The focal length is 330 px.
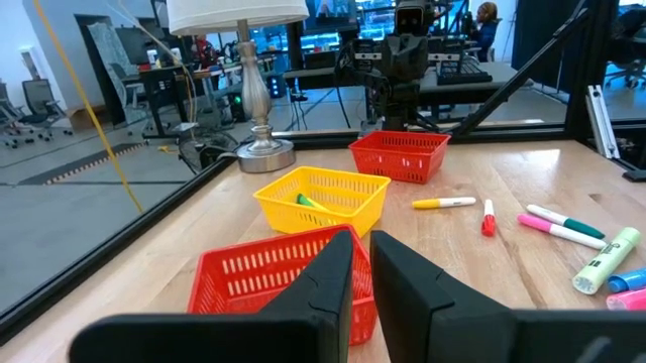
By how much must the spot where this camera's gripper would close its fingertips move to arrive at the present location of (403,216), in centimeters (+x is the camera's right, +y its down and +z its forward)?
(9.9, 2.5, 34.9)

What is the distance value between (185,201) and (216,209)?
0.272 feet

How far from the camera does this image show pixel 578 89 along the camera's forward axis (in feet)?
2.025

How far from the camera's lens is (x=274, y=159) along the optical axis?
67.3 cm

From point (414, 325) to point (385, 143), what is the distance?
0.601 meters

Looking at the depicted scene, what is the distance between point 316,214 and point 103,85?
545.2 cm

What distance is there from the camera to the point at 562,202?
17.50 inches

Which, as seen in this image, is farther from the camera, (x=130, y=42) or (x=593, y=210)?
(x=130, y=42)

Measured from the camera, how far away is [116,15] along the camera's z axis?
4.757m

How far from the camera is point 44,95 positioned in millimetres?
4732

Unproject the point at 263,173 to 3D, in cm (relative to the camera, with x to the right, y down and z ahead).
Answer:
(-12.6, -2.2, 67.0)

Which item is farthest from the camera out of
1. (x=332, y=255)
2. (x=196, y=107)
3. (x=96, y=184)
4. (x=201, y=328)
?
(x=196, y=107)

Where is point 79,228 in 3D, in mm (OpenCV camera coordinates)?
(-1778, 315, 2334)

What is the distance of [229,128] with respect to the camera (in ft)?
12.443

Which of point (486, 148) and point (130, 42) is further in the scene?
point (130, 42)

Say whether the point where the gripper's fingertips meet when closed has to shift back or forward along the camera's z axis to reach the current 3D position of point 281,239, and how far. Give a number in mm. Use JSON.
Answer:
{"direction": "forward", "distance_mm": 221}

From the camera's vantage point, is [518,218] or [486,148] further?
[486,148]

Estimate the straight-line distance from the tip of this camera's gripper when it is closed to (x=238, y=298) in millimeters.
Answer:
264

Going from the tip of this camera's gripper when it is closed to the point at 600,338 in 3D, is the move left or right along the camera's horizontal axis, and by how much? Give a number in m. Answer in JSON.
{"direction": "right", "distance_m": 0.020}

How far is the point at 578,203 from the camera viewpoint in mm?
437

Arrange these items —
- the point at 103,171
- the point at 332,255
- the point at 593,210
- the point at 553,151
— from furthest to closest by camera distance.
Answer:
the point at 103,171
the point at 553,151
the point at 593,210
the point at 332,255

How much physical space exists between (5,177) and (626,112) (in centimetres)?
626.5

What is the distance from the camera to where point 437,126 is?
0.735 m

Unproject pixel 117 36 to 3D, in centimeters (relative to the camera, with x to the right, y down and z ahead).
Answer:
(-235.2, -167.5, 365.6)

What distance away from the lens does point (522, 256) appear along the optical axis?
1.154ft

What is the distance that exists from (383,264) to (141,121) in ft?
17.361

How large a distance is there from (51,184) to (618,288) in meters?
4.286
